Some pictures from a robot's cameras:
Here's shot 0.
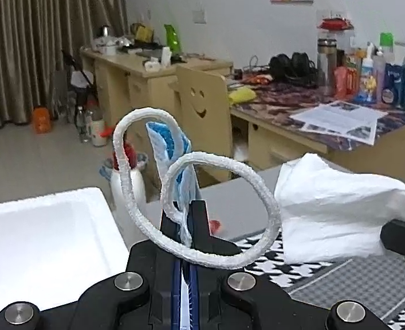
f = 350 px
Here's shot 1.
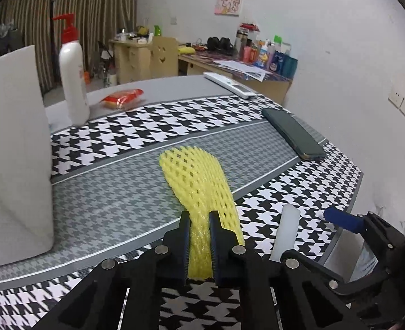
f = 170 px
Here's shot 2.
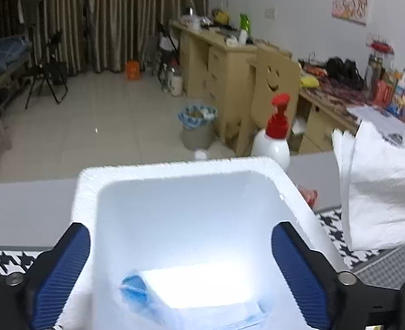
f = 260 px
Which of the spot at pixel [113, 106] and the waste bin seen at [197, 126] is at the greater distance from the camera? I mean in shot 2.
the spot at pixel [113, 106]

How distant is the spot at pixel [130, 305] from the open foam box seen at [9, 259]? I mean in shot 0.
28.8 cm

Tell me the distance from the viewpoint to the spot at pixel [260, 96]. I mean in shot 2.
131.0 cm

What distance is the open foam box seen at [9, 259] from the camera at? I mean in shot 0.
30.1 cm

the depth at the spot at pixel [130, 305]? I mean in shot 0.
7.7 cm

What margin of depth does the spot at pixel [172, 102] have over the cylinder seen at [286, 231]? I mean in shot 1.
18.4 cm

